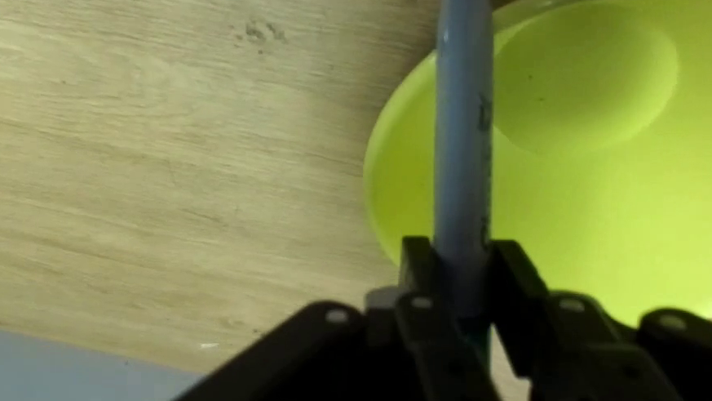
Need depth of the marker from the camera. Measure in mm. ~152 mm
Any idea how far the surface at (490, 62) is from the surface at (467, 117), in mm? ~16 mm
